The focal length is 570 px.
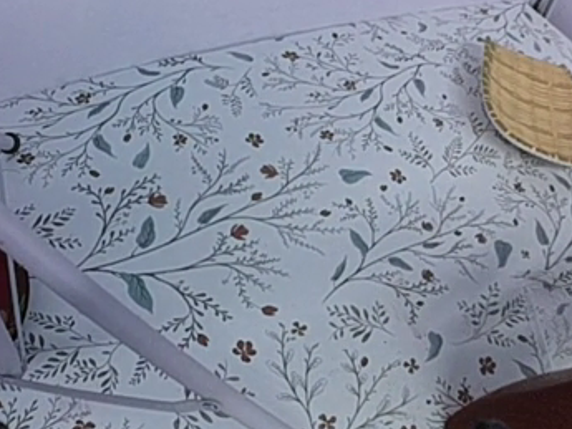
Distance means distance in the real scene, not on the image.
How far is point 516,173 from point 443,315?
8.48 inches

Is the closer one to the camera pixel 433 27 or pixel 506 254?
pixel 506 254

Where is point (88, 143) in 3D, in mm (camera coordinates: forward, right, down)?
(489, -179, -64)

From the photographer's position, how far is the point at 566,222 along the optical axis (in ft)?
1.806

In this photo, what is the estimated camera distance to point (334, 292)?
17.69 inches

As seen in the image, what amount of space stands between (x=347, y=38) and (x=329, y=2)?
0.166 ft

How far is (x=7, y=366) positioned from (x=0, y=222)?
164mm

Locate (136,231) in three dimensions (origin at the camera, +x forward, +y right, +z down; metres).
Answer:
(0.445, -0.120, 0.014)

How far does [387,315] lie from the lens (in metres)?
0.446

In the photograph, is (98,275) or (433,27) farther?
(433,27)

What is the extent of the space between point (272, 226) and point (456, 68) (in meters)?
0.360

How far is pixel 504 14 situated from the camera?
2.640 feet

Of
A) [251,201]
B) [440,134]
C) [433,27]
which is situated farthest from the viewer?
[433,27]

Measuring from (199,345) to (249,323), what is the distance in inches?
1.62

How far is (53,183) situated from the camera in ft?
1.494

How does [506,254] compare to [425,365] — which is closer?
[425,365]

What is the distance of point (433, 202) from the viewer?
20.85 inches

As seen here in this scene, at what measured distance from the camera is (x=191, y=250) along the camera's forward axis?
0.446 metres

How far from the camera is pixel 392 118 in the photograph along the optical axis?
59.1cm

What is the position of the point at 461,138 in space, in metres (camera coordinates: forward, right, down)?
(0.596, 0.193, -0.081)

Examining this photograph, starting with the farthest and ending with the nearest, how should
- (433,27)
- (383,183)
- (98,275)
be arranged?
(433,27) > (383,183) > (98,275)

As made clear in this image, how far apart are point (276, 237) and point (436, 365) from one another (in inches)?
6.61

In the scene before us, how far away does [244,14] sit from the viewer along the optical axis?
591mm
